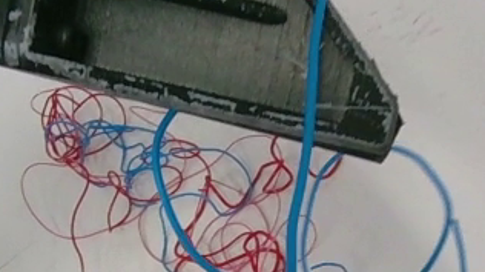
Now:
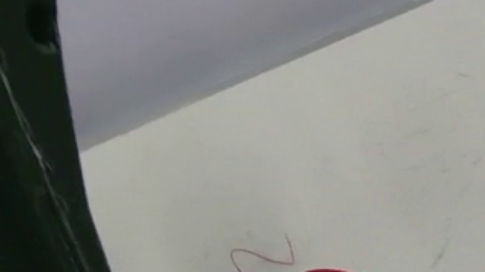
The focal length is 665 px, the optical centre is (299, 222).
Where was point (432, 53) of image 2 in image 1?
out of view
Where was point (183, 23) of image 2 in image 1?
out of view
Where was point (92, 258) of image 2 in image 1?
moved
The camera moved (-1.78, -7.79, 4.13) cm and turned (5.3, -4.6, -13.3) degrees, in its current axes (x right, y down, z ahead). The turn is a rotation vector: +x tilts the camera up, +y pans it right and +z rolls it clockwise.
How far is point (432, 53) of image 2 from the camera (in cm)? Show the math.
Match in image 1: out of view, so can't triangulate
Depth ≈ 62.8 cm
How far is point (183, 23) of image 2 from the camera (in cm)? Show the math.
Match in image 1: out of view, so can't triangulate
Depth ≈ 64.9 cm
